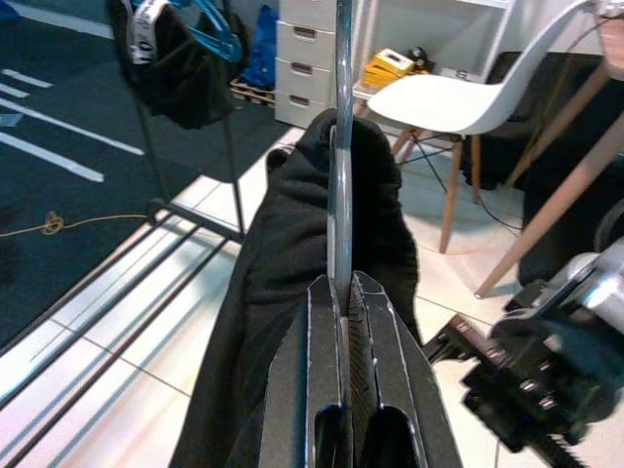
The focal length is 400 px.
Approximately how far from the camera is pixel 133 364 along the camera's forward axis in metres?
0.990

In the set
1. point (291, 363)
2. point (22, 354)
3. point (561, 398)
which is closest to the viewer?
point (291, 363)

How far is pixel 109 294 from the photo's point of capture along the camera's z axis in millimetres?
1098

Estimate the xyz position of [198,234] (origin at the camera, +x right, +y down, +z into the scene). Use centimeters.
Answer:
(-37.7, 0.5, 130.1)

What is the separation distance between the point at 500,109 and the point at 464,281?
1.852 ft

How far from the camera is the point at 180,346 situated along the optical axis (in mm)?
1039

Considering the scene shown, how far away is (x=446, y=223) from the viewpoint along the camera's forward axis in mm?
1306

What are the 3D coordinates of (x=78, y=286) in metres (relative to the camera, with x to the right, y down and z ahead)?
(-0.656, 0.149, 1.101)

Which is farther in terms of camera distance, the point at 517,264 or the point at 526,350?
the point at 517,264

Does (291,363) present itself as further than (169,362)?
No

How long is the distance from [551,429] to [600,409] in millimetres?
28

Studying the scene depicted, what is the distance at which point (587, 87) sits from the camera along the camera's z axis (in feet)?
4.030

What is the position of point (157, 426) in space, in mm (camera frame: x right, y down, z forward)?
(-356, 446, 902)

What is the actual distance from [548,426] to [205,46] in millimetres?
716

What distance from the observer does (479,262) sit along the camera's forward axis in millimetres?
1379

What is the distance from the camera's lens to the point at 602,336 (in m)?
0.196

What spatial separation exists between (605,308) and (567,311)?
0.72 inches

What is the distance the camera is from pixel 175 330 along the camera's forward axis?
1070 mm

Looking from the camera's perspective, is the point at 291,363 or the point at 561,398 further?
the point at 561,398

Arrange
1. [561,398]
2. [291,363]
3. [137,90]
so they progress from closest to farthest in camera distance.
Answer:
[291,363] → [561,398] → [137,90]

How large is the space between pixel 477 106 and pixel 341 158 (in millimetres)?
1221

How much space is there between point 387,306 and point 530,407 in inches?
6.53

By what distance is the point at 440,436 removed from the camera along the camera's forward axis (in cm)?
6.4
